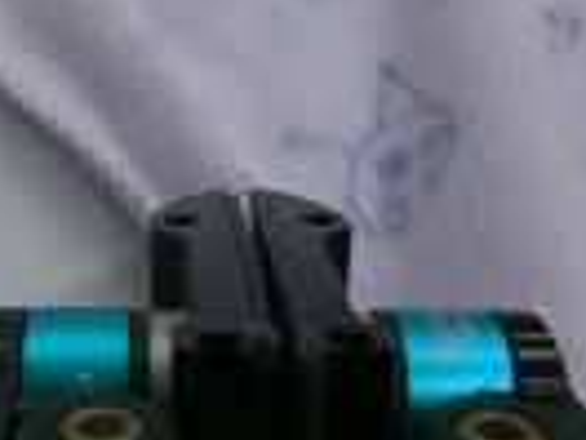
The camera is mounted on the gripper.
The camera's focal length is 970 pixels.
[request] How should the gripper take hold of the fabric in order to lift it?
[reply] It should pinch a fold or the thick edge gently but firmly, then lift slowly so that the fabric does not slip.
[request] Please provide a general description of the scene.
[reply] A pale, soft-looking cloth with simple blue line drawings lies on a light grey surface. One edge of the cloth runs diagonally across the left side of the view. A black gripper with bright turquoise parts occupies the bottom of the image.
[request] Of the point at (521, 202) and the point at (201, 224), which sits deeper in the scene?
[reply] It's the point at (521, 202).
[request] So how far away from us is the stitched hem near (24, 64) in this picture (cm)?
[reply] It's 11 centimeters away.
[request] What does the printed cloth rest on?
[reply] The cloth rests on a plain, light grey surface.
